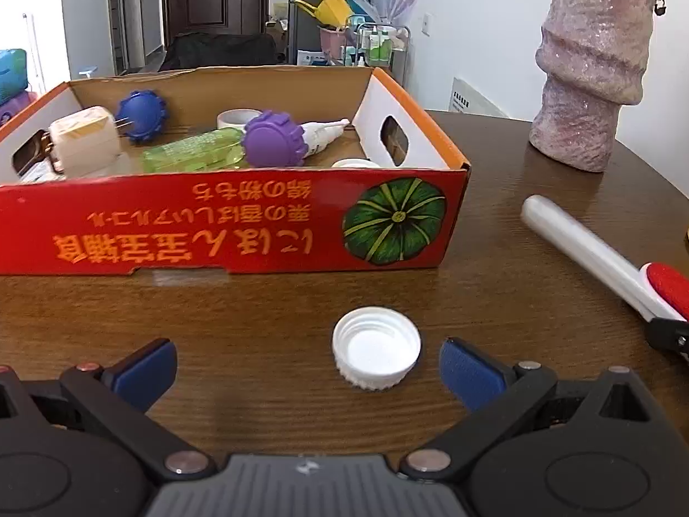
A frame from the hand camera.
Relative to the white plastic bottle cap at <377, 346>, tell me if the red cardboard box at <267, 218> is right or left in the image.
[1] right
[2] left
2
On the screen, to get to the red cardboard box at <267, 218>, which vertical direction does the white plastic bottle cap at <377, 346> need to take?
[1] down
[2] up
2
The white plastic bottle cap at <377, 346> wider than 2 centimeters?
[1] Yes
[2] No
1
